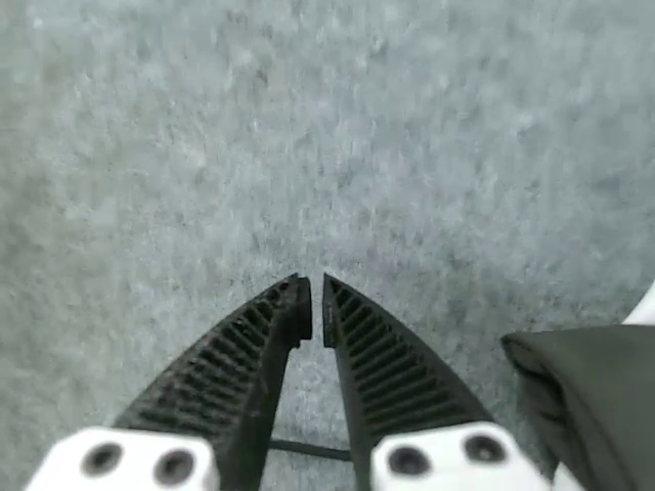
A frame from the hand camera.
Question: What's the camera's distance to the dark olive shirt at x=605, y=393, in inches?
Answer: 5.2 inches

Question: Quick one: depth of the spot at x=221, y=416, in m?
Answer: 0.085 metres

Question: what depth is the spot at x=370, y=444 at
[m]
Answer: 0.079 metres

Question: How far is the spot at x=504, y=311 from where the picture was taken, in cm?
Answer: 18.6 centimetres

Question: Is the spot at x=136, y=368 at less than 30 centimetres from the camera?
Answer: yes

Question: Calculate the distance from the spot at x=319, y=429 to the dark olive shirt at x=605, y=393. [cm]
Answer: 9.8 centimetres

